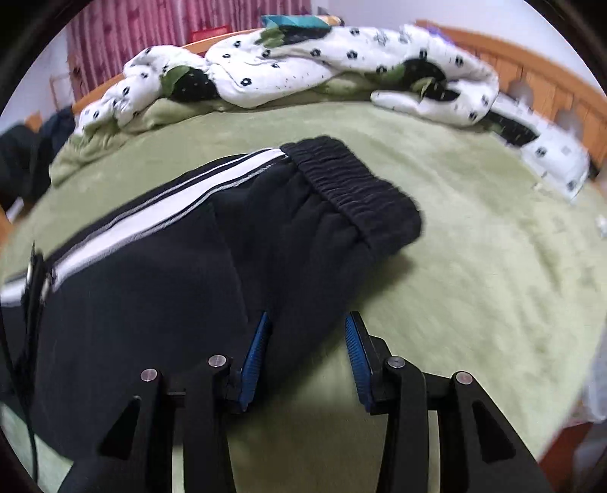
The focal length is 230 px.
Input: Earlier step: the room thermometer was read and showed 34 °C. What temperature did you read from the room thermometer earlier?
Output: The room thermometer showed 34 °C.
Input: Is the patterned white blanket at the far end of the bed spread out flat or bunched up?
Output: The patterned white blanket is bunched up.
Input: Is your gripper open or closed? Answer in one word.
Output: Open
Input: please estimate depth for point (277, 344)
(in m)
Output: 0.122 meters
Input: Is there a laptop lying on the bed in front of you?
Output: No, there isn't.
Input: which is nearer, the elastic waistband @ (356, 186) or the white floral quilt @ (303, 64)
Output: the elastic waistband
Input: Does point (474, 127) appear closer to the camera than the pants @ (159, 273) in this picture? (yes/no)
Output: no
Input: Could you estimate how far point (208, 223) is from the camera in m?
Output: 0.183 meters
